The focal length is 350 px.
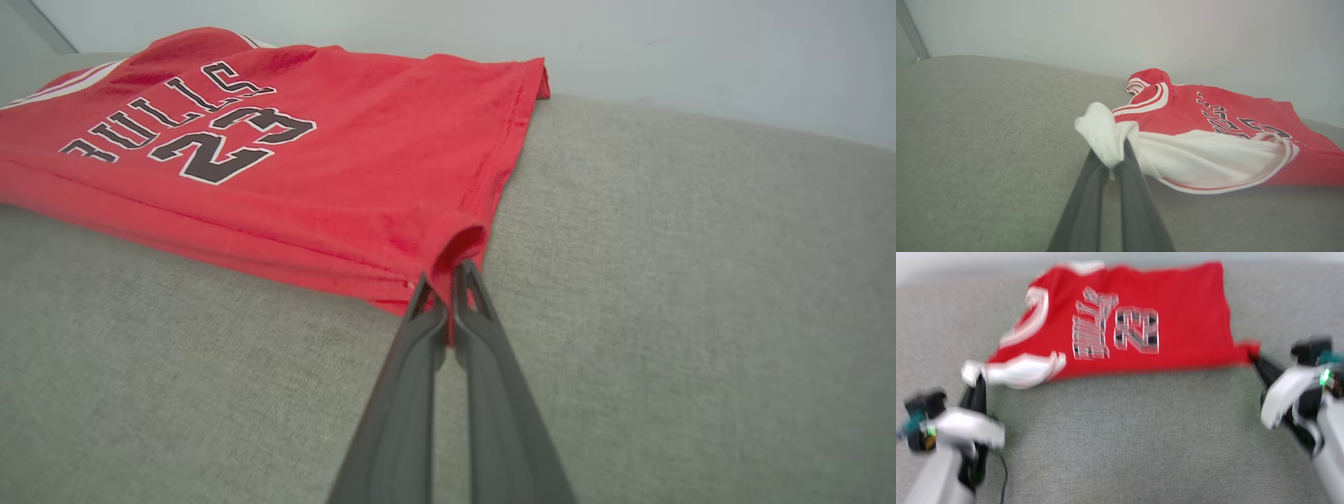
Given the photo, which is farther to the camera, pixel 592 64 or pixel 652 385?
pixel 592 64

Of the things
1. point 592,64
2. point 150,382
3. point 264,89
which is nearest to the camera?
point 150,382

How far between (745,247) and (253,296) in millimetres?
266

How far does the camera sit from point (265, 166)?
0.710 feet

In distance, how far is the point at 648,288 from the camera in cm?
17.1

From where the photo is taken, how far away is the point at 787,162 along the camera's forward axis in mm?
225

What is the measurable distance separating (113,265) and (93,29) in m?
0.723

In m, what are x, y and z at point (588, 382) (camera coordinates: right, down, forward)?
(0.062, 0.059, 0.148)

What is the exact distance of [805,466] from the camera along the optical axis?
12.8 cm

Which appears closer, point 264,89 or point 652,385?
point 652,385

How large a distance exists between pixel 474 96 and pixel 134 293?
0.826 feet

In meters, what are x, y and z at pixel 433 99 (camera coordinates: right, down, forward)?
(-0.011, -0.114, 0.262)

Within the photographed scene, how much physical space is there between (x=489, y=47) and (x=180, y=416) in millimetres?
438

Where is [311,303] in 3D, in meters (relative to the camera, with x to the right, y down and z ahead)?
(-0.068, 0.028, 0.174)

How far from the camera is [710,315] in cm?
16.2

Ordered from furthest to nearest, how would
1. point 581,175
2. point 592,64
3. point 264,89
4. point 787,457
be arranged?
point 592,64 > point 264,89 > point 581,175 > point 787,457

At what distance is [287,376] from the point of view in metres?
0.154

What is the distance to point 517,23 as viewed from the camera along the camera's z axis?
0.376 m

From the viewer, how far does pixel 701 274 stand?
175mm

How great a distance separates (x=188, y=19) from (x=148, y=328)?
1.870ft

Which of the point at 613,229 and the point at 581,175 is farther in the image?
the point at 581,175

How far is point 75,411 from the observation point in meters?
0.150

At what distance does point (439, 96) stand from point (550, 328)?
194 millimetres
